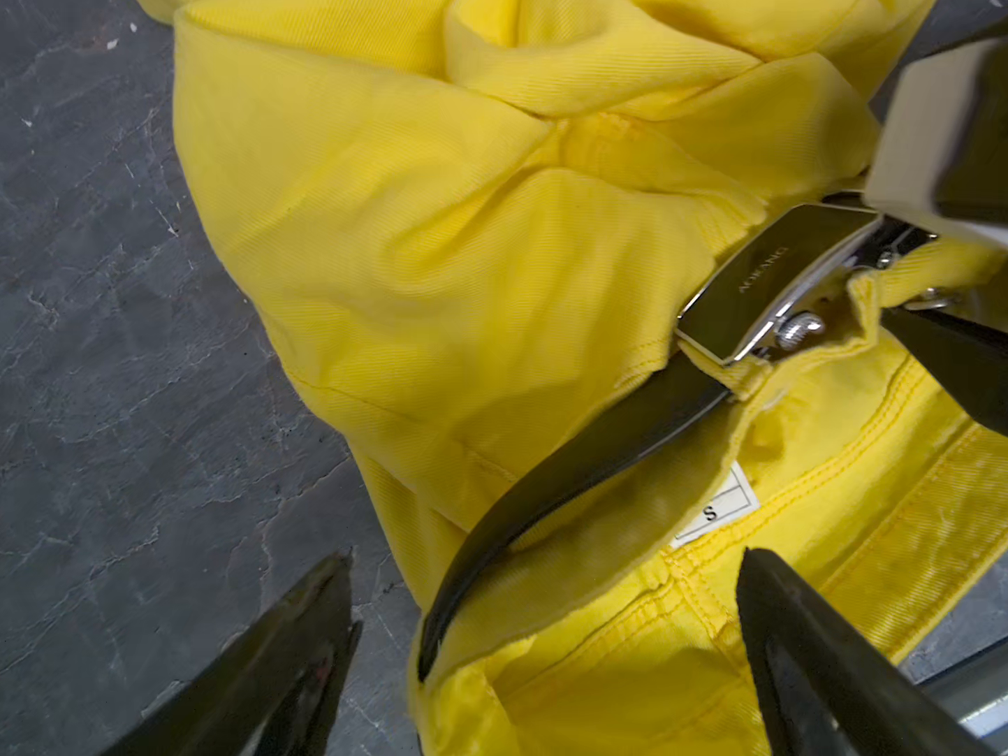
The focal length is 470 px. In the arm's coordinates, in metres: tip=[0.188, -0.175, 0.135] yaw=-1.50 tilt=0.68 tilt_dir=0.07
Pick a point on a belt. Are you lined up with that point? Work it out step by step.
Belt: at (758, 310)
Where the gripper would land if lowered vertically: (550, 495)
Gap right in the picture ~ 0.060 m
Gap up in the picture ~ 0.060 m
Picture right, in the arm's axes = (cos(yaw), sin(yaw)) = (cos(-1.50), sin(-1.50)) = (0.071, -0.997)
Picture up, in the arm's axes = (-sin(yaw), cos(yaw)) = (0.997, 0.071)
Move = gap right * picture right + gap up * picture up = 0.060 * (0.071, -0.997) + 0.060 * (0.997, 0.071) = (0.064, -0.056) m
New position = tip + move = (0.188, -0.175) + (0.064, -0.056) = (0.252, -0.231) m
Distance to move = sqrt(0.064**2 + (-0.056)**2) = 0.085 m
Lined up (within 0.02 m)? 0.085 >= 0.02, so no
